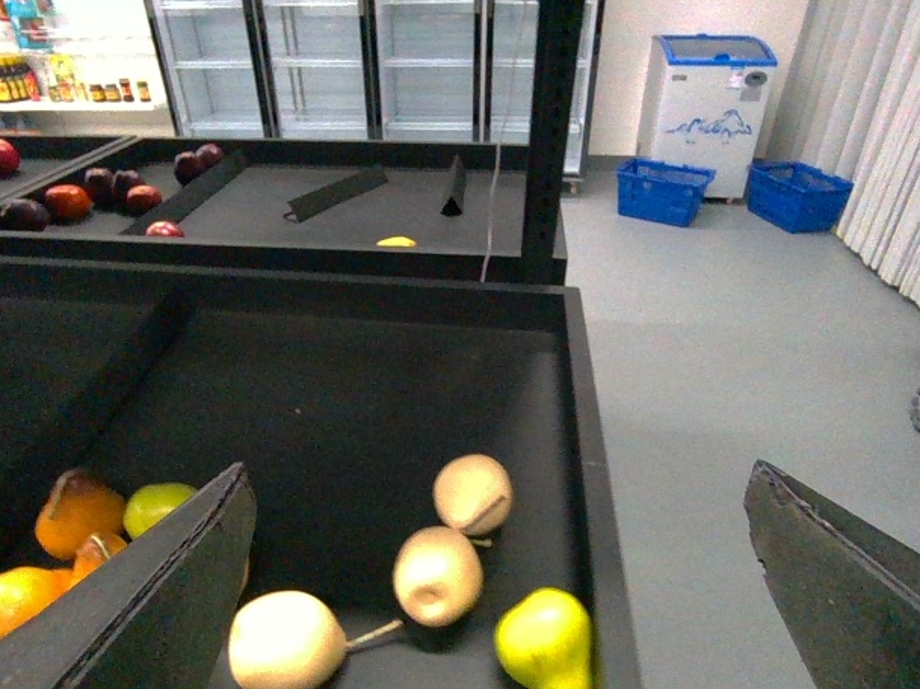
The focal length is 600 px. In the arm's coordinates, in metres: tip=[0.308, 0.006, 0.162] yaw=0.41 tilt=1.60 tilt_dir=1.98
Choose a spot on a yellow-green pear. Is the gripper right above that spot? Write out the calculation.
Yellow-green pear: pixel (546, 639)
Going straight down, the gripper lands: below the picture
Error right in the picture ≈ 0.062 m
Error up in the picture ≈ 0.203 m
Picture right, in the arm's axes = (cos(yaw), sin(yaw)) = (cos(0.41), sin(0.41)) = (0.917, 0.399)
Picture up, in the arm's axes = (-sin(yaw), cos(yaw)) = (-0.399, 0.917)
Move = error right * picture right + error up * picture up = 0.062 * (0.917, 0.399) + 0.203 * (-0.399, 0.917) = (-0.024, 0.211) m
Target = tip + move = (0.308, 0.006) + (-0.024, 0.211) = (0.284, 0.217) m
Distance to move = sqrt((-0.024)^2 + 0.211^2) = 0.212 m
Lined up (within 0.02 m)? 0.212 >= 0.02, so no
